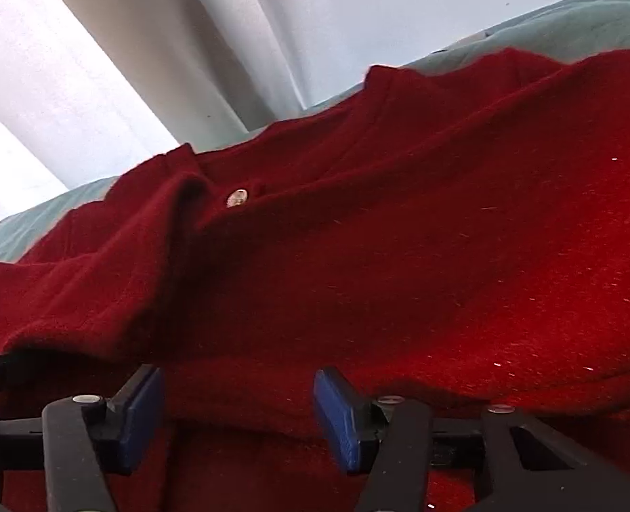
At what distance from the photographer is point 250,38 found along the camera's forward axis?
41.4 cm

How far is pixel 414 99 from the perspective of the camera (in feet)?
0.986

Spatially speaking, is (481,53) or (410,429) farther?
(481,53)

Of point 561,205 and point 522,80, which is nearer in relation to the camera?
point 561,205

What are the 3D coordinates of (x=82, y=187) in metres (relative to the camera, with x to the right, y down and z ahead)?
(-0.241, -0.073, 0.485)

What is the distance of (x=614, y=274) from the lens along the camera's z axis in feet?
0.504

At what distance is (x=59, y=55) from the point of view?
1.341 feet

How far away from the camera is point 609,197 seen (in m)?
0.178

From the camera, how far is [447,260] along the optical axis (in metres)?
0.195

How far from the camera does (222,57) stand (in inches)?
16.82

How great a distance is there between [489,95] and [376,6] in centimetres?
16.4

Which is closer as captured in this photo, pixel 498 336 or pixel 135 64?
pixel 498 336

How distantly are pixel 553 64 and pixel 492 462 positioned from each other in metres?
0.250

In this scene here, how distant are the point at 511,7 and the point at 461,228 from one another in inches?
10.60

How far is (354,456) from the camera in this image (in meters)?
0.089

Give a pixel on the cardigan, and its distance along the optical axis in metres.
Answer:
[468,261], 0.193 metres

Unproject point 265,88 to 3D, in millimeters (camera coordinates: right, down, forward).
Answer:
(-43, -157, 453)
